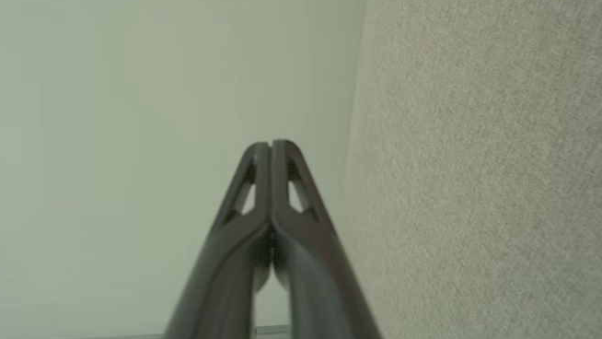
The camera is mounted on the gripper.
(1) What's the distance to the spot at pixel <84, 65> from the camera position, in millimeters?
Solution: Its depth is about 714 millimeters.
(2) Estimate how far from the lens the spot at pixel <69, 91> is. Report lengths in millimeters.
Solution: Its depth is about 734 millimeters.
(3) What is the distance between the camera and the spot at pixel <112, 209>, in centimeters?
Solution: Somewhere near 89.0 centimeters.
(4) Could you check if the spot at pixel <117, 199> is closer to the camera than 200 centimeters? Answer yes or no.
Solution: yes
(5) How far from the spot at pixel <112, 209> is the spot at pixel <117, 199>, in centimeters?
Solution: My estimate is 2.8 centimeters.
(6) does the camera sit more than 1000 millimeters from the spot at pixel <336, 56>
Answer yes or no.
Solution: no
